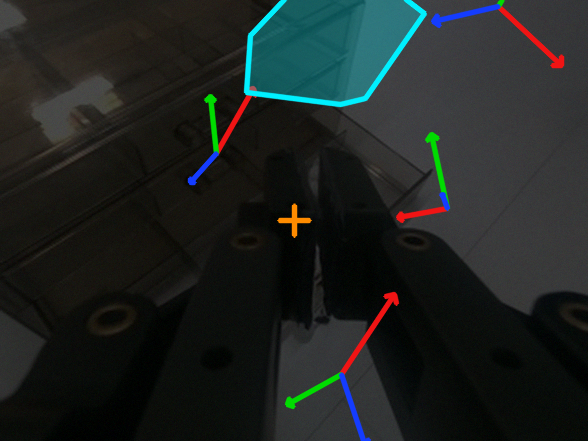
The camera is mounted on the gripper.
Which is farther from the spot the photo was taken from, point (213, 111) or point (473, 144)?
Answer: Point (473, 144)
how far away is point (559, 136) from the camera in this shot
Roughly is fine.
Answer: 13 in
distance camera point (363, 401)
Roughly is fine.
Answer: 8 in
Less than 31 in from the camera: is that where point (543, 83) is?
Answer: Yes
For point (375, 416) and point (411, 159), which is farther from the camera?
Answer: Point (411, 159)
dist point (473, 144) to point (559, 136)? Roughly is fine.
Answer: 3 in
